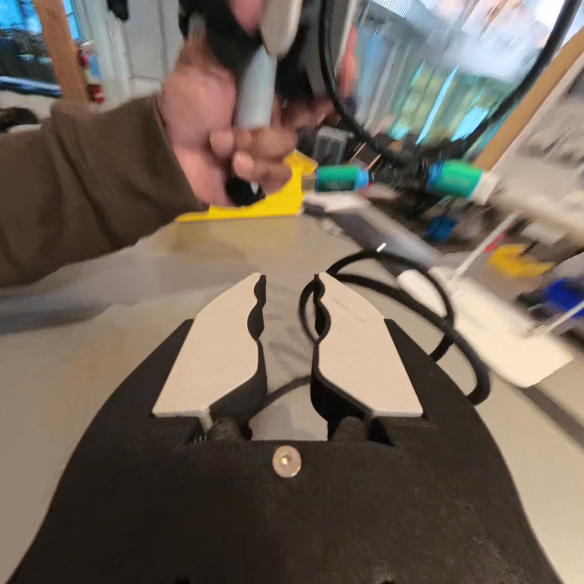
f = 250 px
(1) How far off is point (115, 99) from whoever took this picture? Reply in plain English.
Solution: From the lens, point (115, 99) is about 13ft away.
(2) Next, the distance between point (514, 158) and point (115, 99). Reply in plain English.
Solution: Going straight from point (514, 158) to point (115, 99) covers 19ft.
(3) What is the distance between the camera and point (84, 283)? Reply in plain English.
Solution: Measured from the camera, point (84, 283) is 1ft away.
(4) Depth to point (532, 302), please. Reply in plain English.
Solution: In camera coordinates, point (532, 302) has a depth of 4ft.
(5) Which one's further back, point (388, 163) or point (444, 30)? Reply in plain English.
Solution: When point (388, 163) and point (444, 30) are compared by camera distance, the farther is point (444, 30).
(6) Estimate how far from the lens point (462, 114) is. Reply in plain English.
Solution: Point (462, 114) sits 16ft from the camera.
